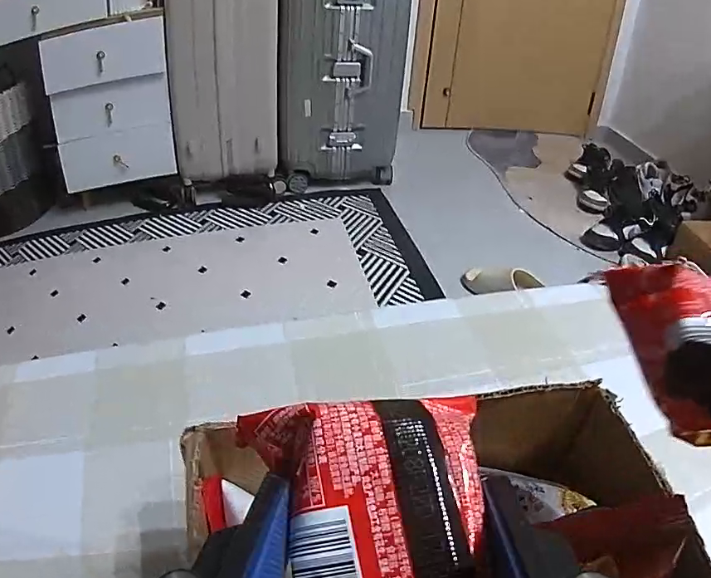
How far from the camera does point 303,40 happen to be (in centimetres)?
154.8

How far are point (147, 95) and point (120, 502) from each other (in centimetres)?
154.3

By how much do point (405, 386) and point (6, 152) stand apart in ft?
5.852

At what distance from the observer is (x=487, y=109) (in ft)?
8.399

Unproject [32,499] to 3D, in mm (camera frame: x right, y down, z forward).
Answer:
(-266, 158, 327)

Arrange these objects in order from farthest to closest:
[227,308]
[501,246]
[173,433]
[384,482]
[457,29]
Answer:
[457,29], [501,246], [227,308], [173,433], [384,482]

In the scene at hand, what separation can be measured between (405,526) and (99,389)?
40.6cm

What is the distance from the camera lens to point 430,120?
8.309 ft

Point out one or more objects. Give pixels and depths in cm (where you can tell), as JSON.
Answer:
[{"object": "red snack packet", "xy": [392, 523], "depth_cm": 10.6}, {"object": "beige checked cloth", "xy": [69, 433], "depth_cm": 38.3}, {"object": "open cardboard box", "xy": [577, 415]}]

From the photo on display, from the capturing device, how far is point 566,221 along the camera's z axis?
1915 millimetres

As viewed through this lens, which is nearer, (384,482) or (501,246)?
(384,482)

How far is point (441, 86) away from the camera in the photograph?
2.425 metres

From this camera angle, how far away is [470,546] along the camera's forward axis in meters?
0.102

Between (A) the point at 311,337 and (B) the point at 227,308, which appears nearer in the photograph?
(A) the point at 311,337

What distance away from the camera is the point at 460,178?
2121mm

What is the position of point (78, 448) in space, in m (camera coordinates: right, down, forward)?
(-0.237, 0.126, 0.371)

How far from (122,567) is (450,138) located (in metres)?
2.502

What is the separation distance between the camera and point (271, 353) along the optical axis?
47.5cm
